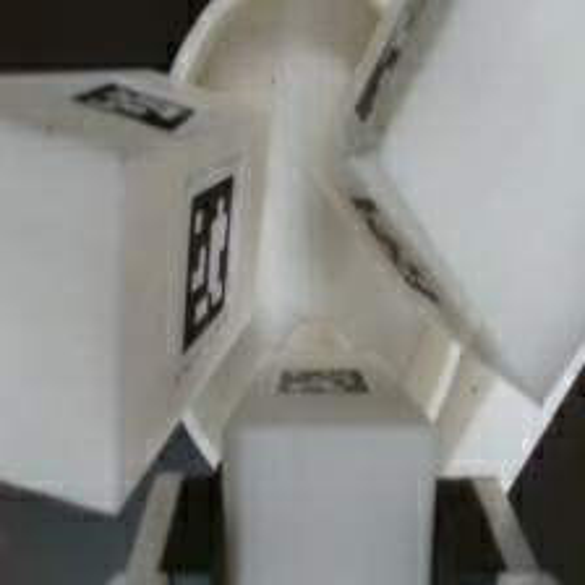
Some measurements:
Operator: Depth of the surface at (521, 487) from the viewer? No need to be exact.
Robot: 7 inches from the camera.
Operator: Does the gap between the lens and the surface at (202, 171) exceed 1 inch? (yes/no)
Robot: yes
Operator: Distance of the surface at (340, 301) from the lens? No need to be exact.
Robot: That's 6 inches.
